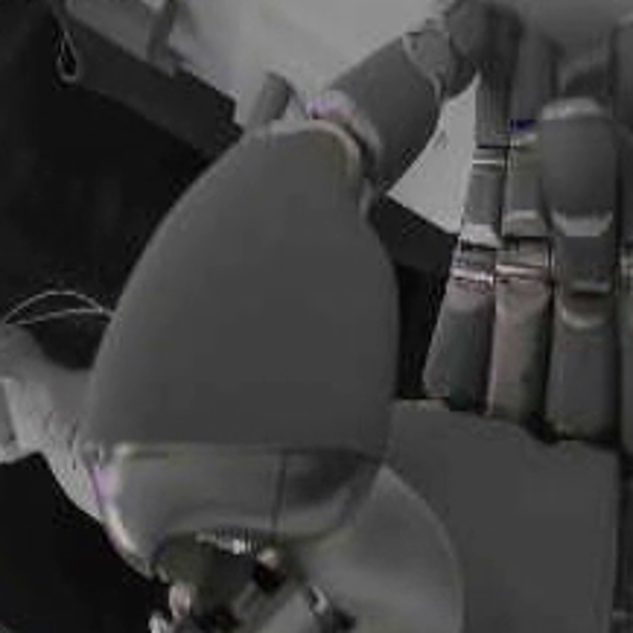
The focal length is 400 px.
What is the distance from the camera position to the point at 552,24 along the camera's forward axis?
0.085 metres

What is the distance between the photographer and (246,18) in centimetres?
16.4

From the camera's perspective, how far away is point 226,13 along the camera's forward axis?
0.555 feet

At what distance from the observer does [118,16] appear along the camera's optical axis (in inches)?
6.68

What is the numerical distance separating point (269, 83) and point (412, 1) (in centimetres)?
9.1

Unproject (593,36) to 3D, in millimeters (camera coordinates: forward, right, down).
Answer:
(81, 79, -62)

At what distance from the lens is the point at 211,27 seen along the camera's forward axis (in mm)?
190

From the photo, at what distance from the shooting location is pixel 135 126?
585mm

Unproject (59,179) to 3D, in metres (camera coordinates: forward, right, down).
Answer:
(0.530, -0.396, -0.136)

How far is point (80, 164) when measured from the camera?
0.544m

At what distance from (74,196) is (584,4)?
66.1cm

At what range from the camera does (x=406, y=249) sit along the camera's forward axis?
51.9 centimetres

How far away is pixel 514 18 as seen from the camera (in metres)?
0.092

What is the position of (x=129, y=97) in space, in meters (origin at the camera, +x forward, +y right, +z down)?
(0.500, -0.276, -0.227)
